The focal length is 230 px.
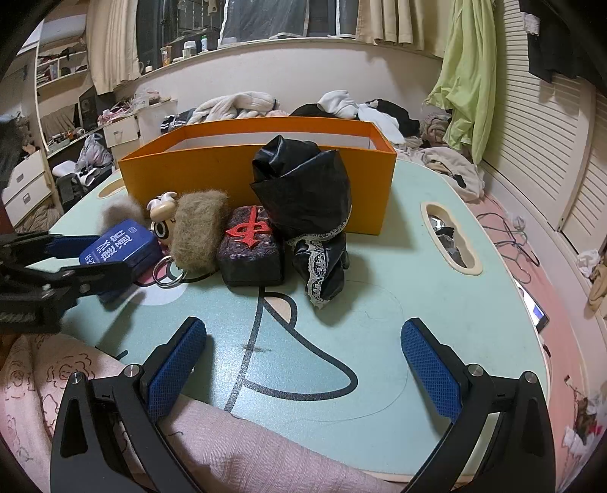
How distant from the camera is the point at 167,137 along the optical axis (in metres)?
0.227

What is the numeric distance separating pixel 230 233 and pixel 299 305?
0.058 meters

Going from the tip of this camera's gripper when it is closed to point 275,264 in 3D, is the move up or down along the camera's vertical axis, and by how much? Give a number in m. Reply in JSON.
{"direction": "up", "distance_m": 0.031}

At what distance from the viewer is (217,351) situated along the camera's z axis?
4.20 inches

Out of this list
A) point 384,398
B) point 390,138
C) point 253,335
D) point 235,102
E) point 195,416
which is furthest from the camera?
point 235,102

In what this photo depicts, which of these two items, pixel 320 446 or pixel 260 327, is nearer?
pixel 320 446

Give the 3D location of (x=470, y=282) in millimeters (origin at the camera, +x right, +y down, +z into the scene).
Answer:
(123, 20, 138)

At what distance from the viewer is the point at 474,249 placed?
163mm

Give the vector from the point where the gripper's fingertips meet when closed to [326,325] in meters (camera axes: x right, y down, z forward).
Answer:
(0.012, 0.001, -0.010)

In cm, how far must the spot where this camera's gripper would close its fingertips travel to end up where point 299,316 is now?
0.6

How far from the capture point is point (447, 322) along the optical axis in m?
0.116

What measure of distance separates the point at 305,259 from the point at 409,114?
142.8cm

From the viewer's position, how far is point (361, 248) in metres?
0.167

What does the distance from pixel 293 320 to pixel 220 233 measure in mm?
69

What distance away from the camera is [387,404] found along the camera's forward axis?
8.5 cm

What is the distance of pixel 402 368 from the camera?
98mm

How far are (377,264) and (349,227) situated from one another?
0.039 m

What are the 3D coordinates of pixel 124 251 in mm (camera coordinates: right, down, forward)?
(-127, -2, 133)

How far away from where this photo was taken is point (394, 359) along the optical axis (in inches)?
4.04

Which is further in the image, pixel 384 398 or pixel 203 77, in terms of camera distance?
pixel 203 77

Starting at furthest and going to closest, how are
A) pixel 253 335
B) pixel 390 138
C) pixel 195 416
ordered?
pixel 390 138, pixel 253 335, pixel 195 416

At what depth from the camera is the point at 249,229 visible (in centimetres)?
13.5

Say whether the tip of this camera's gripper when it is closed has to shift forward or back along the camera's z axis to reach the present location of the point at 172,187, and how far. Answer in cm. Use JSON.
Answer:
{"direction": "forward", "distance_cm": 4.3}

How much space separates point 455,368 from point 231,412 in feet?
0.304

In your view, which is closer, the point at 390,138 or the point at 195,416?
the point at 195,416

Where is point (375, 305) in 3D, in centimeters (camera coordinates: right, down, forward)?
(4.3, 2.9, 12.9)

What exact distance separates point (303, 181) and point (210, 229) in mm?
64
